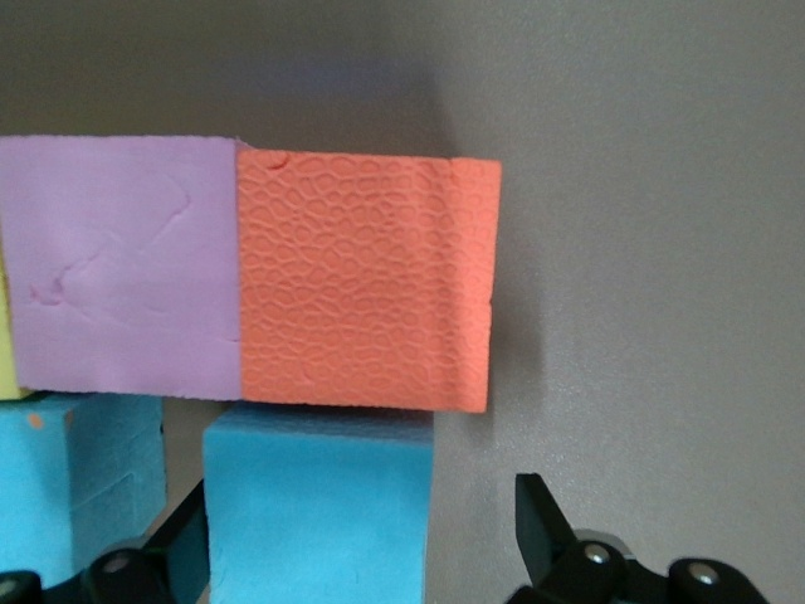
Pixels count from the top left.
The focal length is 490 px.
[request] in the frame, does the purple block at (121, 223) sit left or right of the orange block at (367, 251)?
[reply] left
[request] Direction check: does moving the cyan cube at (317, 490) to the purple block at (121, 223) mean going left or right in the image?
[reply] left
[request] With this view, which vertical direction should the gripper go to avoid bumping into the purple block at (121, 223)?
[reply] down
